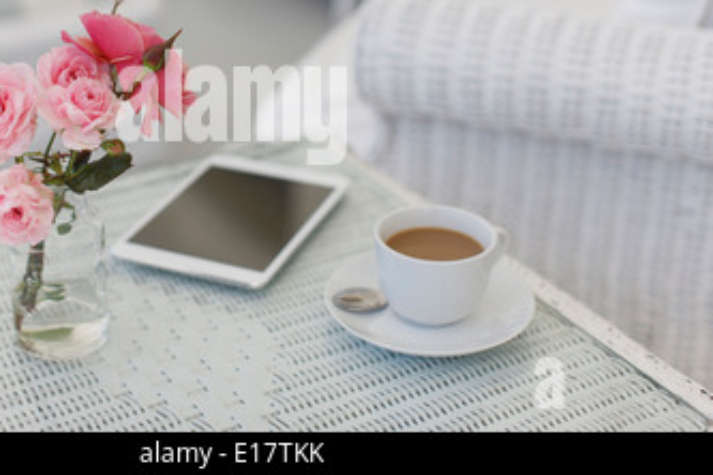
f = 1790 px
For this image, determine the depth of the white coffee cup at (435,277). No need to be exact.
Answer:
129 centimeters
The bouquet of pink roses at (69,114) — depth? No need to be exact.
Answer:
119 centimeters
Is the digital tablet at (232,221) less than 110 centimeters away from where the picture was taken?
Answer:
No
